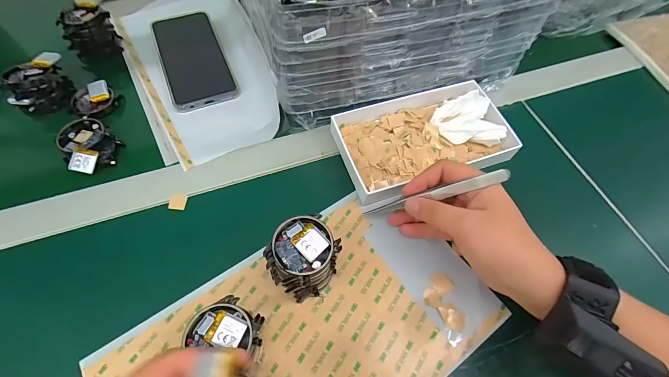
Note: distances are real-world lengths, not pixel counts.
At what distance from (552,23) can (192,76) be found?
1.537ft

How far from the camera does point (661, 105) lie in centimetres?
43.1

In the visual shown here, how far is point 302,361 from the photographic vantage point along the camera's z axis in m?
0.260

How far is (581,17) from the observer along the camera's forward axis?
0.439 m

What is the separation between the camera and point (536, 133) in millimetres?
394

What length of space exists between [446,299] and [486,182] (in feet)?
0.343

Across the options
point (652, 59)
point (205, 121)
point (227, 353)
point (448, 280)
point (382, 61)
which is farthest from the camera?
point (652, 59)

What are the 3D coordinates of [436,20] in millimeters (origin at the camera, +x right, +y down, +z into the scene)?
(95, -157, 314)

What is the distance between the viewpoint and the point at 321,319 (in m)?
0.275

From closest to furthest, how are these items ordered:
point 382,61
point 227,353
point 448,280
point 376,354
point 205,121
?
point 227,353 → point 376,354 → point 448,280 → point 382,61 → point 205,121

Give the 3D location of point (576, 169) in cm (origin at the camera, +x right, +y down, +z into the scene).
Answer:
(26.2, -2.0, 36.2)

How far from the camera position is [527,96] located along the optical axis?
59.6cm

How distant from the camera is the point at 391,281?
0.960ft

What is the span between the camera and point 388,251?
0.306 meters

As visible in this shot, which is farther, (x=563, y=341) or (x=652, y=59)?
(x=652, y=59)

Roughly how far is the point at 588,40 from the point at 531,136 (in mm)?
241

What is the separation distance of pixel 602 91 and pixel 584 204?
9.88 inches

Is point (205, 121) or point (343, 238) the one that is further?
point (205, 121)

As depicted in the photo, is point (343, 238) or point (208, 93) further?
point (208, 93)

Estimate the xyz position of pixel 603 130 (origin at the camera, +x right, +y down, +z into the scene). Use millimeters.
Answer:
(405, -88, 503)

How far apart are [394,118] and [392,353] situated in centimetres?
23.5

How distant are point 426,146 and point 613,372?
0.230 meters

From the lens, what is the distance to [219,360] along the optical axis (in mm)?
169
